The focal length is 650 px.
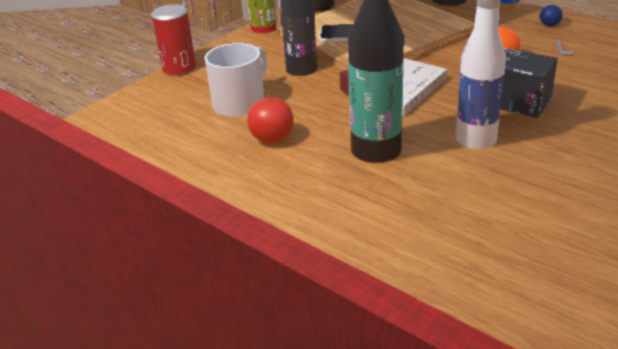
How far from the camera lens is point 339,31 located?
1286 millimetres

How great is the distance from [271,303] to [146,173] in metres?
0.119

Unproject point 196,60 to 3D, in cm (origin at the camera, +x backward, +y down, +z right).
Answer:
(-126.9, -22.6, -22.2)

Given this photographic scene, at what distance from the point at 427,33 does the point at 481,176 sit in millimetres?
447

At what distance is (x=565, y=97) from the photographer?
1.078 metres

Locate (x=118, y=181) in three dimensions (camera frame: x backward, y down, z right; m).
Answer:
(-0.426, 0.005, -0.126)

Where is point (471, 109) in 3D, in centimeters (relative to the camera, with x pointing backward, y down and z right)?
(-94.0, -9.4, 23.3)

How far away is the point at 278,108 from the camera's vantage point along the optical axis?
97.9 centimetres

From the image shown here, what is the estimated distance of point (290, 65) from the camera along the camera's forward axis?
1.186m

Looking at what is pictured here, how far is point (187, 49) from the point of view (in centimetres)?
119.7

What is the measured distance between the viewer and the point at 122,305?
1.754ft

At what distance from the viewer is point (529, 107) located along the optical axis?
102.8 centimetres

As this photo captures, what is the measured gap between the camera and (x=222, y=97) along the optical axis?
1.071 metres

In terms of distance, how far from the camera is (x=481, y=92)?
91.8 cm
